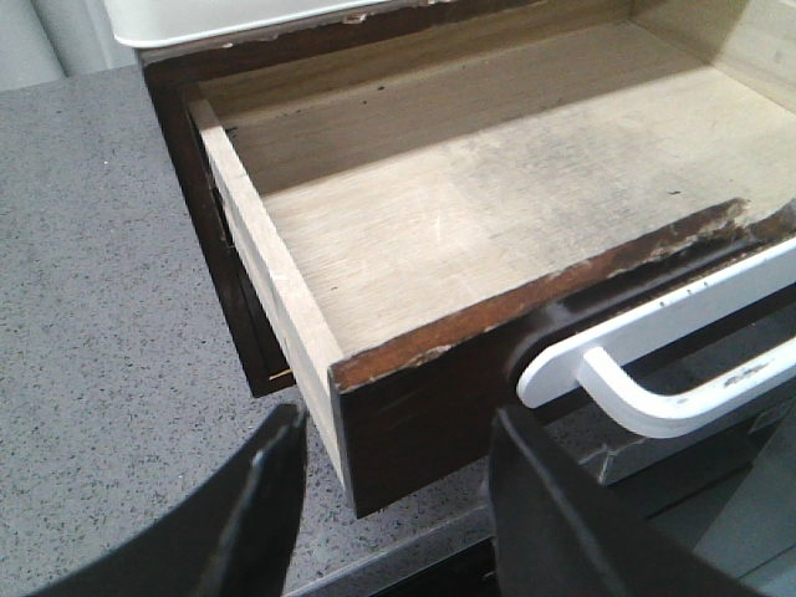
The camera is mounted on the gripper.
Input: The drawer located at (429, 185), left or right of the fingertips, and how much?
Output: Roughly 2.0cm to the right.
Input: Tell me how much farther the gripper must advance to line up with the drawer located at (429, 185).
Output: 22.3cm from the fingertips.
